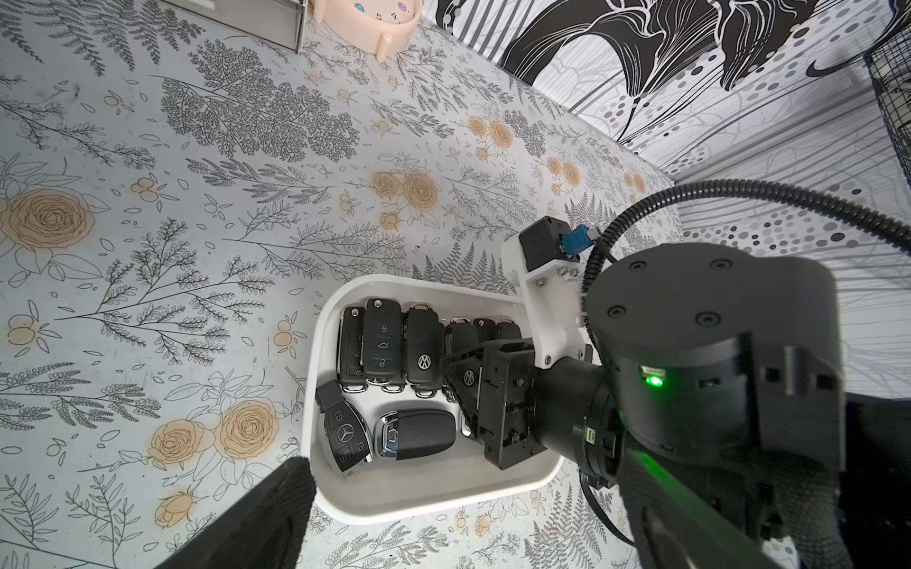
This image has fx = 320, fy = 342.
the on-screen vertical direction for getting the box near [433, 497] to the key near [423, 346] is up
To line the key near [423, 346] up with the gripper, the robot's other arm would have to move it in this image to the right.
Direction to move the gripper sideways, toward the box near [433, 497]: left.
